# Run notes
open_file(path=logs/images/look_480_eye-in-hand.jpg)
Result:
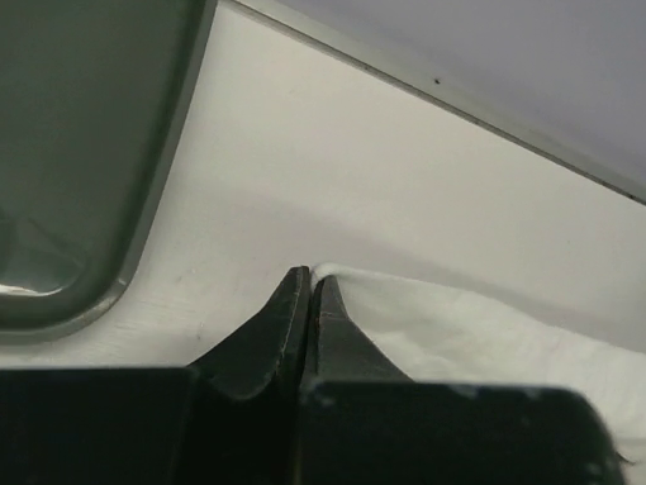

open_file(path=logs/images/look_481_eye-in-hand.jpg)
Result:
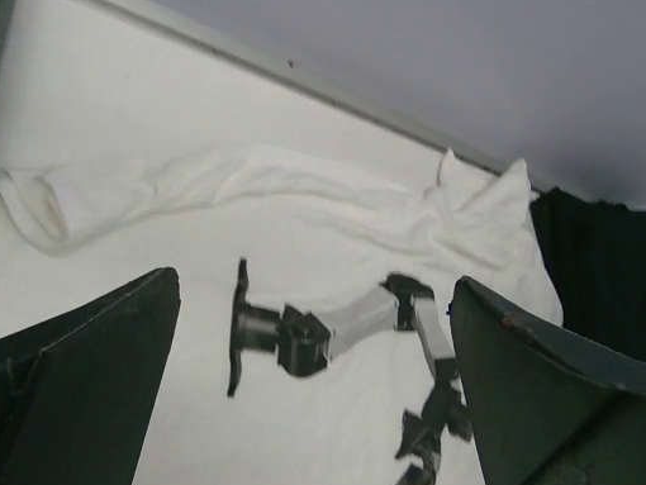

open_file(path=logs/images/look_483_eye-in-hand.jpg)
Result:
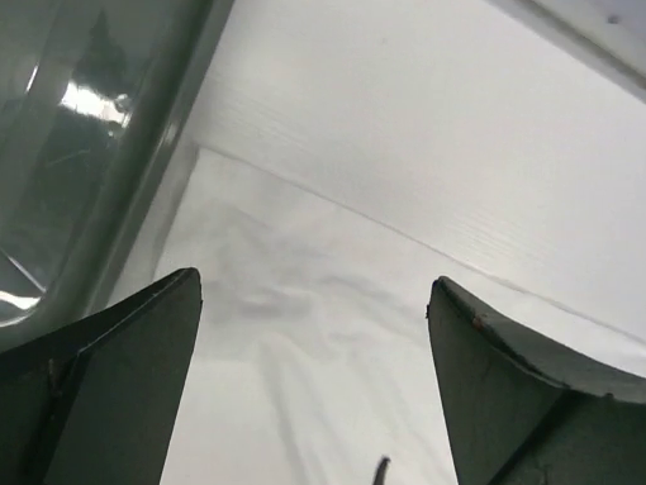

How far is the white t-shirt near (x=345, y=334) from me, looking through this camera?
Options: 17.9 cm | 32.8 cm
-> 32.8 cm
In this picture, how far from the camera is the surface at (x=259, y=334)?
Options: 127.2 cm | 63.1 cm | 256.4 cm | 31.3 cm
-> 31.3 cm
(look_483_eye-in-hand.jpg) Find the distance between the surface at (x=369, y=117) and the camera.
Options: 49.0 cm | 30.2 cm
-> 30.2 cm
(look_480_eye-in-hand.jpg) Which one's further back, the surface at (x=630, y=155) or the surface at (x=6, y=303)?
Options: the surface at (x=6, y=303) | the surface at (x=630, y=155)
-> the surface at (x=630, y=155)
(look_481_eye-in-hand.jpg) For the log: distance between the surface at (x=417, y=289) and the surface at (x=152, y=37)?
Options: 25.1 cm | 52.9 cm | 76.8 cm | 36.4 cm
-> 36.4 cm
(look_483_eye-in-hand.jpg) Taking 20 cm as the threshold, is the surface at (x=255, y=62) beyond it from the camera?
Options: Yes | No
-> Yes
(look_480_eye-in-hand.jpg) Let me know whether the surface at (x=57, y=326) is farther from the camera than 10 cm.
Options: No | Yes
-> Yes
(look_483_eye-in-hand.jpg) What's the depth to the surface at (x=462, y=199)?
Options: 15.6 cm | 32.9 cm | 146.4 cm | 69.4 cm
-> 32.9 cm
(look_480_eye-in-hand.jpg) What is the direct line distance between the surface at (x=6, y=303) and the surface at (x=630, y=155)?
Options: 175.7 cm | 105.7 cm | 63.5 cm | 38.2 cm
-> 63.5 cm
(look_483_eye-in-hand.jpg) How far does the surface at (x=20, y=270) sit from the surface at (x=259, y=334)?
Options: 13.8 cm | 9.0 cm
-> 13.8 cm
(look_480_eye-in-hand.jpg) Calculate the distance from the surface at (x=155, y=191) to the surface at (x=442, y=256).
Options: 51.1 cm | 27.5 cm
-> 27.5 cm
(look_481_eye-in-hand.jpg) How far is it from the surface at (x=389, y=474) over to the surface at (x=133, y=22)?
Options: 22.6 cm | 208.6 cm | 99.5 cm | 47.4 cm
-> 47.4 cm
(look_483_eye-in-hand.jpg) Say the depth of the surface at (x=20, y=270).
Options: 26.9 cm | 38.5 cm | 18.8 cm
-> 26.9 cm
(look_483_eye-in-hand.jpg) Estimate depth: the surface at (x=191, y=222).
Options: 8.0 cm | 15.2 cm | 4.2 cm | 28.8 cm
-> 28.8 cm
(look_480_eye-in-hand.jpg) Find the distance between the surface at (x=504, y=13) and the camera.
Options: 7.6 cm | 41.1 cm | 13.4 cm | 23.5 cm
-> 41.1 cm
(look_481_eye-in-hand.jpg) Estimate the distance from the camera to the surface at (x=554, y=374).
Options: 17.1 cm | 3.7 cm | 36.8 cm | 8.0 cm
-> 8.0 cm
